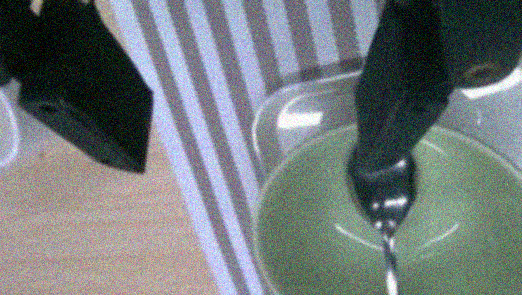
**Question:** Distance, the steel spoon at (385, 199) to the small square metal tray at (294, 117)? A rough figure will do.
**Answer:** 7 centimetres

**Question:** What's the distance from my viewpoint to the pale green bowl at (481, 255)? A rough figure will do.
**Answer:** 17 centimetres

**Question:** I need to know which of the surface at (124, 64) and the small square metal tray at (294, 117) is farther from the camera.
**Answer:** the small square metal tray at (294, 117)

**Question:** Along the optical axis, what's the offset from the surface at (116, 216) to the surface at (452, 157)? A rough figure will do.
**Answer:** -12 centimetres

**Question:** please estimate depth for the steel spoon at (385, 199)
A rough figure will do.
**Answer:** 18 centimetres

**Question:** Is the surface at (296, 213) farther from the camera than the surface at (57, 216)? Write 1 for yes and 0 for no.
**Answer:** 0

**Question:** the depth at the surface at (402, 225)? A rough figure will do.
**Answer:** 20 centimetres

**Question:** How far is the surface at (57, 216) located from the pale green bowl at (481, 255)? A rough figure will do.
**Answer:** 32 centimetres

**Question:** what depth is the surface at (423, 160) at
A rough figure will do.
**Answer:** 19 centimetres

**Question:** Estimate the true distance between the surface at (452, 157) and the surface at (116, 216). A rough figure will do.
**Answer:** 25 centimetres

